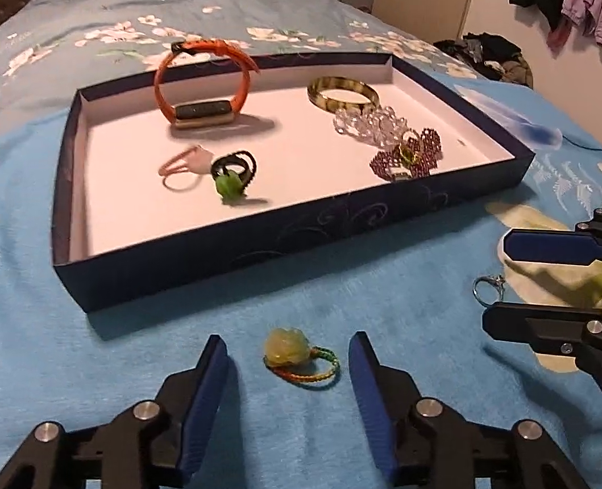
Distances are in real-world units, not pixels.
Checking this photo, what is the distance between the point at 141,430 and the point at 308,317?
0.09 metres

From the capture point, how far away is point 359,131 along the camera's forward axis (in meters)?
0.24

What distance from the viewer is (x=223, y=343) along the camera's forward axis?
0.388 feet

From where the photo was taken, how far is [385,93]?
1.010ft

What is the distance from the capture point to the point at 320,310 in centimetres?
14.5

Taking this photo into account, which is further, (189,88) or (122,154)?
(189,88)

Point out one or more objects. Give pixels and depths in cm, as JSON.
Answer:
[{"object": "shallow navy cardboard tray", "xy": [285, 251], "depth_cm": 16.0}]

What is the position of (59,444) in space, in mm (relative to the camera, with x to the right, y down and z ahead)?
(-54, 45, 55)

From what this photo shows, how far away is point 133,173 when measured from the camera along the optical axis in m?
0.19

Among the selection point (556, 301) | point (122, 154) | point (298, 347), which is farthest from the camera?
point (122, 154)

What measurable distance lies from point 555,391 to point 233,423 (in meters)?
0.15

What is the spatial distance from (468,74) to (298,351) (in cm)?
84.1

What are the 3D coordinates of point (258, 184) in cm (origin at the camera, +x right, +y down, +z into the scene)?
(-2.4, -3.4, 19.4)

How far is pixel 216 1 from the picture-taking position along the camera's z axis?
3.185 feet

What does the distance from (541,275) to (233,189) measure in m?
0.19

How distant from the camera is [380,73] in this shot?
0.32 meters

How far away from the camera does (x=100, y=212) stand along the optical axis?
0.549 feet

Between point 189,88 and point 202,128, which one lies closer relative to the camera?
point 202,128
